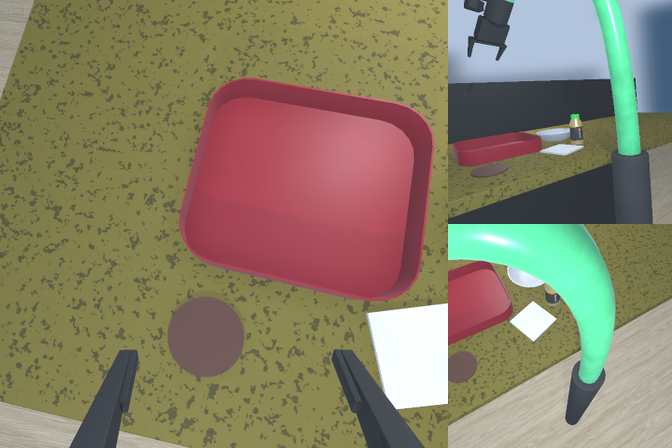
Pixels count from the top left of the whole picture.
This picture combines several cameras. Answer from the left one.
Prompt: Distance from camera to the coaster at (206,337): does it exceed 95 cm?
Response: No

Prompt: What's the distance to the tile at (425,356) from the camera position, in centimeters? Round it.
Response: 39

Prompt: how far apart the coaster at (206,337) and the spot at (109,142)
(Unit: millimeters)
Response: 290

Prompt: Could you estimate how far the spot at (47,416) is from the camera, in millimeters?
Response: 1212

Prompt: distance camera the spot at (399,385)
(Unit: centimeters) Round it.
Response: 38

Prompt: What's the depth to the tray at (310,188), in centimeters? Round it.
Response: 44

